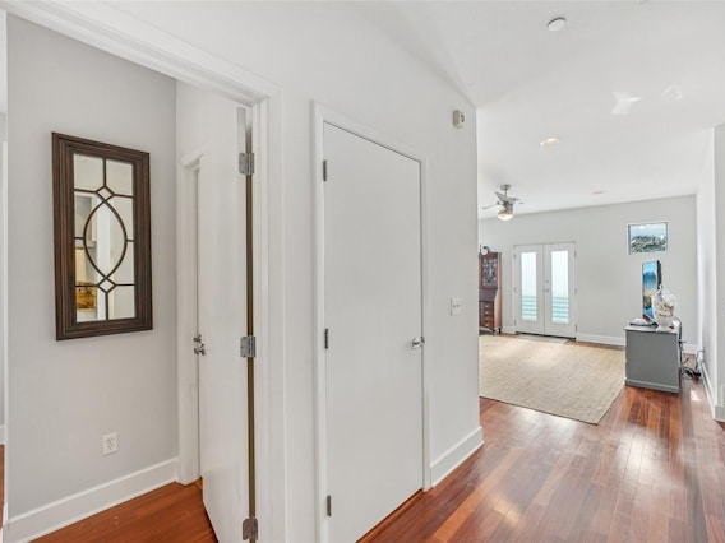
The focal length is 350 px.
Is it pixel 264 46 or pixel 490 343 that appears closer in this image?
pixel 264 46

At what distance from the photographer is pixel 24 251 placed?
1930 millimetres

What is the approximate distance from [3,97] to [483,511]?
4458mm

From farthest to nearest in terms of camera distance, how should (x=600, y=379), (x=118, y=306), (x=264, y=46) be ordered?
(x=600, y=379)
(x=118, y=306)
(x=264, y=46)

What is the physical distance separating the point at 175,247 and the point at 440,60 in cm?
219

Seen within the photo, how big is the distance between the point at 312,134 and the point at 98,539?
2.36m

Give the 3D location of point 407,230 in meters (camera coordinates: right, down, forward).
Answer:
(0.28, -0.25, 2.15)

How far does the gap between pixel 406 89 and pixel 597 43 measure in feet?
3.91

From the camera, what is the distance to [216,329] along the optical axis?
5.80ft

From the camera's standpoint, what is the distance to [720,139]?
3.20 meters

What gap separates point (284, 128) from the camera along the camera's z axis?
1.51 metres

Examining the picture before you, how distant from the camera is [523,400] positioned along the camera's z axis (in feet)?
12.2

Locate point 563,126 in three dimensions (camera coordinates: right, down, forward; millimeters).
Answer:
(1908, -1374, 3264)

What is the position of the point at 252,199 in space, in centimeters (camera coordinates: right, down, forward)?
(-48, -31, 155)

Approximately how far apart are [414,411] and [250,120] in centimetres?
183

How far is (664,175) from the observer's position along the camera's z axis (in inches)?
187

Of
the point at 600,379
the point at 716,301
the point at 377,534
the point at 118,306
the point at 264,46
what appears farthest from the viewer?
the point at 600,379

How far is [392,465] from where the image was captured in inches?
78.9

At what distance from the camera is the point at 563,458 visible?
257 centimetres

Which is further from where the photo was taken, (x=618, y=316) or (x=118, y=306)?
(x=618, y=316)

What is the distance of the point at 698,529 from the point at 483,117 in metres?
3.15

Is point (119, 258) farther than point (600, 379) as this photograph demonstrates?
No

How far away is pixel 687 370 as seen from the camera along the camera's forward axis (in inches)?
185
